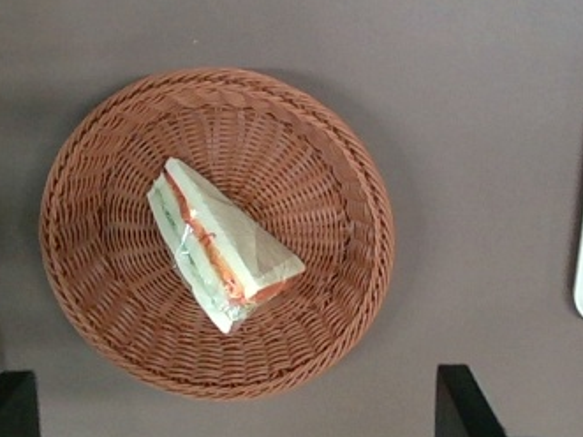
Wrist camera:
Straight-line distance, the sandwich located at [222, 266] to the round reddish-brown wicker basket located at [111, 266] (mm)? 154 millimeters
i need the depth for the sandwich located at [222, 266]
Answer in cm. 51.3 centimeters
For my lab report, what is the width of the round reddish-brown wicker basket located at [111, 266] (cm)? 29.2 centimeters
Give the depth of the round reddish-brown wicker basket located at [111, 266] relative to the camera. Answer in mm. 614 millimeters
